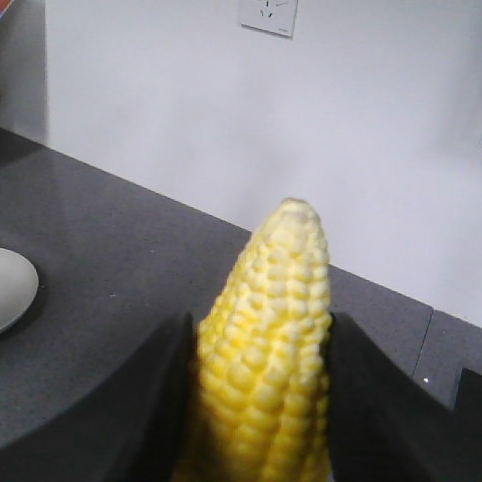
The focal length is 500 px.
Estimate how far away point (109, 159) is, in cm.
102.3
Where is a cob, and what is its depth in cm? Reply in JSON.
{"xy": [256, 426], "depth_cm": 10.1}
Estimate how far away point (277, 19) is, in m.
0.719
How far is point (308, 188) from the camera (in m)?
0.836
